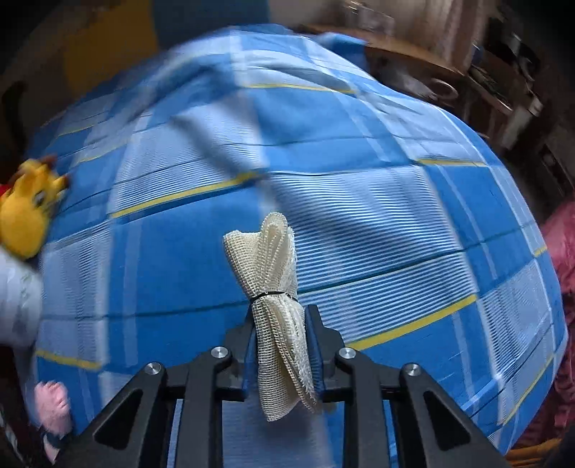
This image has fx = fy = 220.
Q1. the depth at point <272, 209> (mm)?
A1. The depth is 170 millimetres.

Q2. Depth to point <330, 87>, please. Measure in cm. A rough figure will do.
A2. 25 centimetres, roughly.

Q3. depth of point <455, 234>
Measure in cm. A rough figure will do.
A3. The camera is 16 centimetres from point <455, 234>.

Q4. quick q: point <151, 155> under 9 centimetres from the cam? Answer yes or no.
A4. No.

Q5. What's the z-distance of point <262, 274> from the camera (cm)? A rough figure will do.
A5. 9 centimetres or so.

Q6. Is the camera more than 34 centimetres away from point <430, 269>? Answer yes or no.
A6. No.

